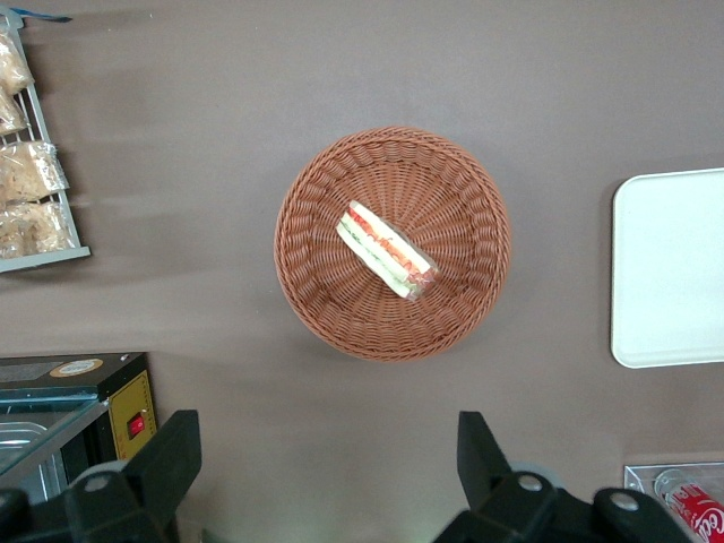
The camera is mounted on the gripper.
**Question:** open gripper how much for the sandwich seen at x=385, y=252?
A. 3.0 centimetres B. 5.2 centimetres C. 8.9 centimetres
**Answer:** B

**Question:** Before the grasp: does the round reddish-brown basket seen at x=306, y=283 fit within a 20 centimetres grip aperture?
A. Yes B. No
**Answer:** B

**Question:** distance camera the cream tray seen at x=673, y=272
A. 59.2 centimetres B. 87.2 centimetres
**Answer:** A

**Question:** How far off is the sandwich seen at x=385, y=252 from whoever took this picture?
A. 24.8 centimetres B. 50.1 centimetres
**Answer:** B

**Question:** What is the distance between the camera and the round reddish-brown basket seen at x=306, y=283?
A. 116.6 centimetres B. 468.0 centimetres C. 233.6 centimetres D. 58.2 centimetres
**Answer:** D

